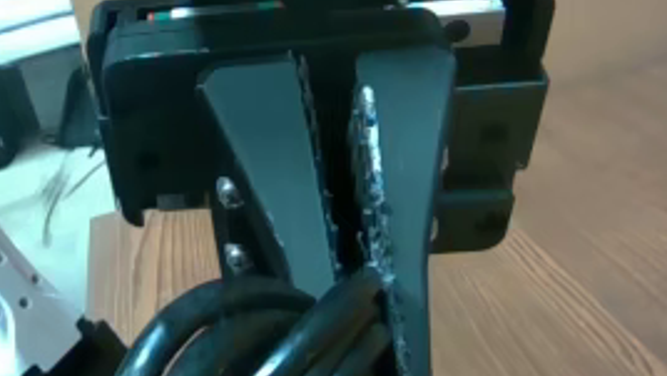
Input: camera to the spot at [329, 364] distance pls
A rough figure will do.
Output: ~0.11 metres
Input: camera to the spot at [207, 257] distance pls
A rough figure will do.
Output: ~0.86 metres
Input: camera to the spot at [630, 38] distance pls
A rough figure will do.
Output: ~1.12 metres
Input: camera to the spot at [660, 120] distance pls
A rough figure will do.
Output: ~0.98 metres
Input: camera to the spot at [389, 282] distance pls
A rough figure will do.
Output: ~0.14 metres
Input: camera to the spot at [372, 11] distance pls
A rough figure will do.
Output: ~0.18 metres
